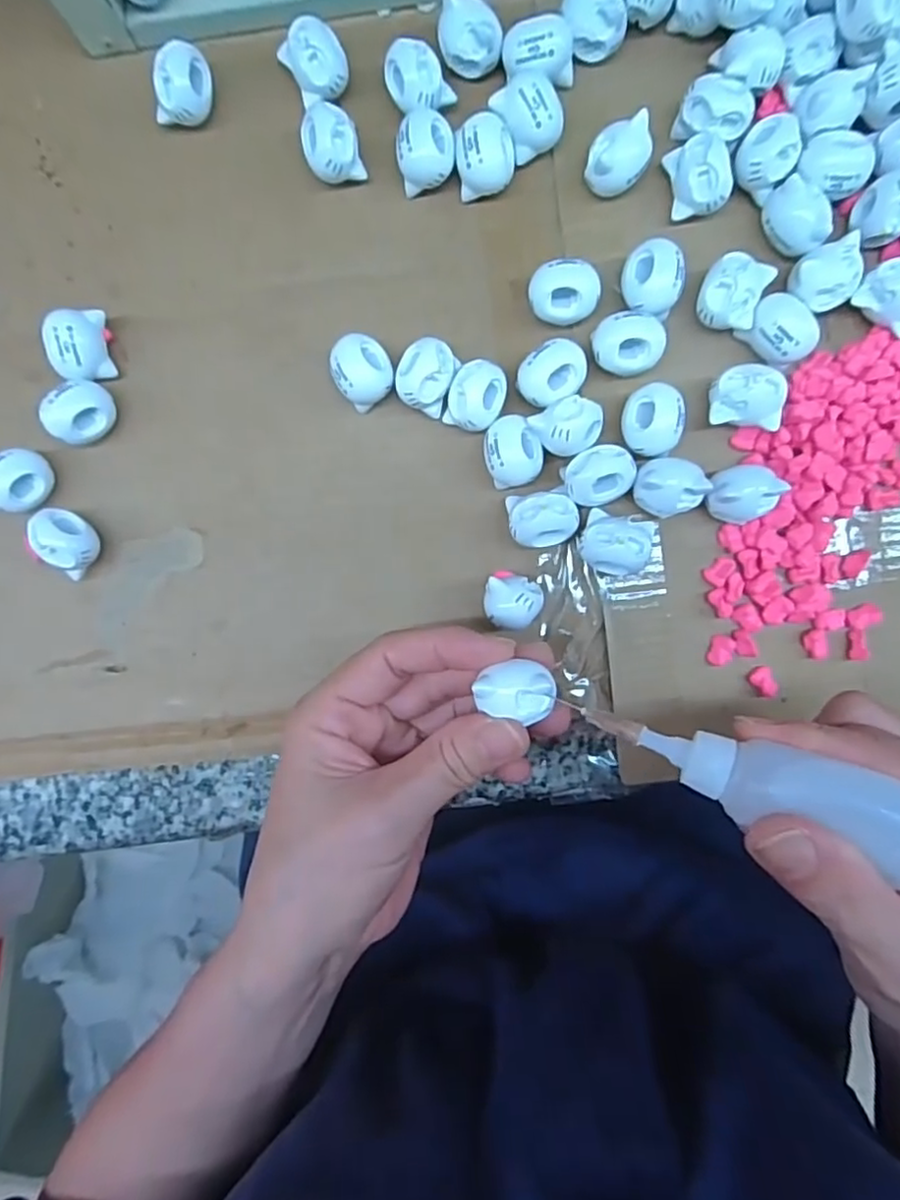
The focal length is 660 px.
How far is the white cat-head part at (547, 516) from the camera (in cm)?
25.2
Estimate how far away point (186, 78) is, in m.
0.243
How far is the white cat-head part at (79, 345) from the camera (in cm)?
25.5
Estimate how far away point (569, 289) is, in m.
0.239
